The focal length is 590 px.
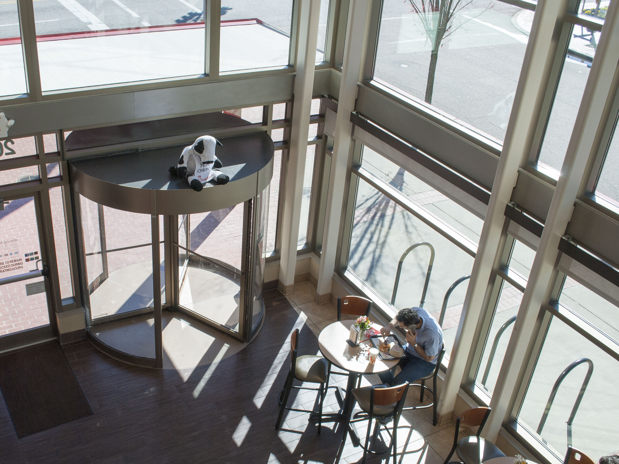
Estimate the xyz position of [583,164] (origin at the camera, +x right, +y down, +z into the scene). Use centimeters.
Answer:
(232, -57, 501)

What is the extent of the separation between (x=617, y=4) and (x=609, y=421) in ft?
12.1

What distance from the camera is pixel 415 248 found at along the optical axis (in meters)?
7.61

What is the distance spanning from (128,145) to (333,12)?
11.0 feet

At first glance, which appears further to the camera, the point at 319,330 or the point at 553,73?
the point at 319,330

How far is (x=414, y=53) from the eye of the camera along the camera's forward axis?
6991mm

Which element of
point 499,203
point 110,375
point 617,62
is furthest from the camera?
point 110,375

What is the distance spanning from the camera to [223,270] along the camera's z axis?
7.91 meters

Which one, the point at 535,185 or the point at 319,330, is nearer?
the point at 535,185

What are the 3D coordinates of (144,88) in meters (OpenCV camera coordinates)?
(-1.95, -1.69, 6.93)

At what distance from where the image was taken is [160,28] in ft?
22.7

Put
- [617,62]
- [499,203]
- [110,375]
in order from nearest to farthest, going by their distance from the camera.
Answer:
[617,62], [499,203], [110,375]

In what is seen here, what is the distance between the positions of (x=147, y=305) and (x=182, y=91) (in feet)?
9.56

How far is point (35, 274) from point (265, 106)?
3656 millimetres

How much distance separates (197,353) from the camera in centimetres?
776

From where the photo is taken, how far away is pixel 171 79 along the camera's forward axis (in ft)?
23.4

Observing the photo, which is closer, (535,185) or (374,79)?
(535,185)

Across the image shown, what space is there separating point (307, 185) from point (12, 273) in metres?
4.27

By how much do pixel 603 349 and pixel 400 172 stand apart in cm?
321

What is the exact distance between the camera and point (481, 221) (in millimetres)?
6453

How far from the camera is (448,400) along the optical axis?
694 cm

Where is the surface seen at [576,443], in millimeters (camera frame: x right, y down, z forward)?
(2692, 2130, 5960)

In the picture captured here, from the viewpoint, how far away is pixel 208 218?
7506mm
